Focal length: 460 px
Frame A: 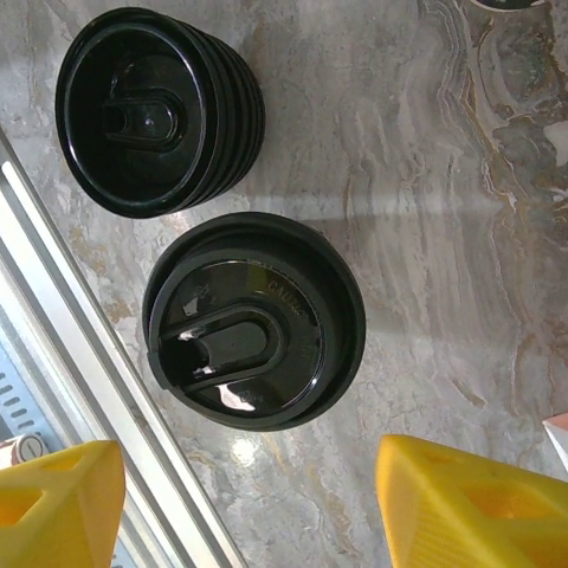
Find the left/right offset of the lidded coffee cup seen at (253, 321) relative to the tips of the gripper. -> right by 0.2 centimeters
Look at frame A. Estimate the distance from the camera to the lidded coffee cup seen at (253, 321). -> about 16.7 centimeters
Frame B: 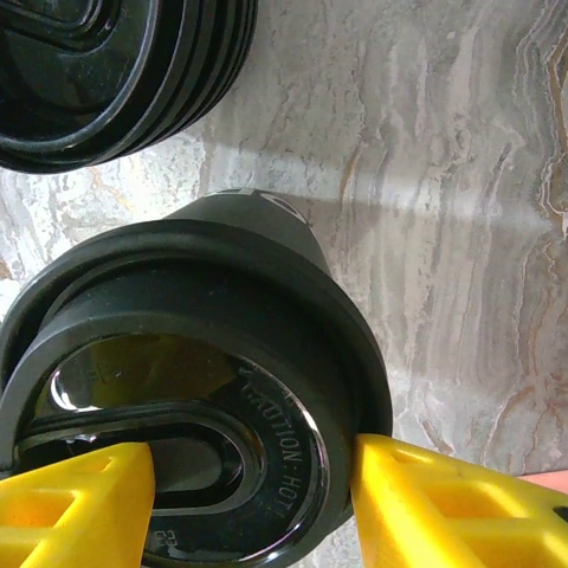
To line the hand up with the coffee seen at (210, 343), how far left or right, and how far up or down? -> left by 0.7 centimeters; up by 3.0 centimeters
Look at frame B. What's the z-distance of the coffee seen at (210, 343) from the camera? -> about 7.7 centimeters
